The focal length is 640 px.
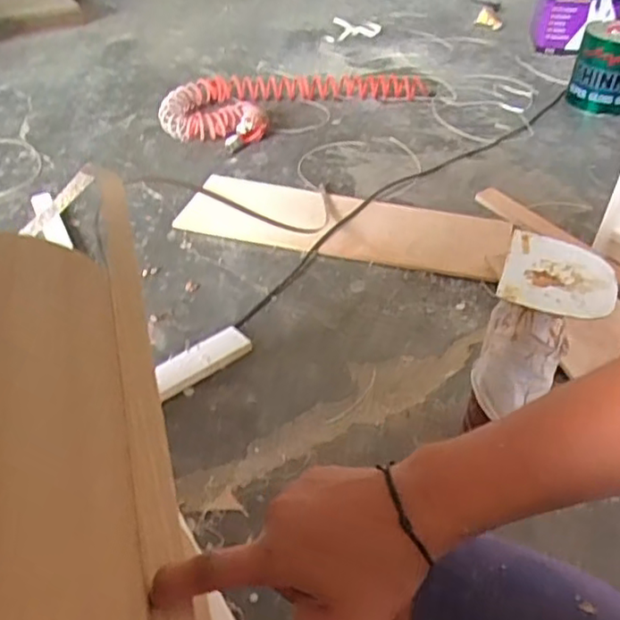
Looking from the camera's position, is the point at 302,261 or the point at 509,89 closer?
the point at 302,261

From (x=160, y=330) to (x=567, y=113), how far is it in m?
1.352

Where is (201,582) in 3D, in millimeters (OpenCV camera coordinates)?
(-55, 138, 323)

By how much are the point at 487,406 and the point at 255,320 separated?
466 millimetres

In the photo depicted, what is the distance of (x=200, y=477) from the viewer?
886 mm

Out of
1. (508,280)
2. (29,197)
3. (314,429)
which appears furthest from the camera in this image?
(29,197)

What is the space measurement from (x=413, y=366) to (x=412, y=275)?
0.832ft

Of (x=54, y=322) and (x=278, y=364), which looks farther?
(x=278, y=364)

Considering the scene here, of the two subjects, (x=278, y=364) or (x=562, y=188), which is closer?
(x=278, y=364)

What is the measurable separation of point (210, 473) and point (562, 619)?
22.04 inches

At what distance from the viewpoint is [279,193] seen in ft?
4.610

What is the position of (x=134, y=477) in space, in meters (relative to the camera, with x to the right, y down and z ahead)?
(-0.105, 0.100, 0.381)

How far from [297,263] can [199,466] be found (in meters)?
0.507

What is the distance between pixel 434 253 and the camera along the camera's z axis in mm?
1223

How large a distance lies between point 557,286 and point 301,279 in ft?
1.892

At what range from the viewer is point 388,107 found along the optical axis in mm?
1805

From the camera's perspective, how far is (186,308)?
3.783 feet

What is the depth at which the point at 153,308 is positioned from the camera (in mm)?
1142

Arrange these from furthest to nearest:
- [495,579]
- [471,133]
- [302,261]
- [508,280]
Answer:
1. [471,133]
2. [302,261]
3. [508,280]
4. [495,579]

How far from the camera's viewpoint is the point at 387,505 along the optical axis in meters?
0.333

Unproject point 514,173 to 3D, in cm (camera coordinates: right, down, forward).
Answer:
(48.9, -32.7, 152.3)

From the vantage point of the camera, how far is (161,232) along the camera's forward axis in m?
1.316

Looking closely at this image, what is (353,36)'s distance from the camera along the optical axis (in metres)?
2.266
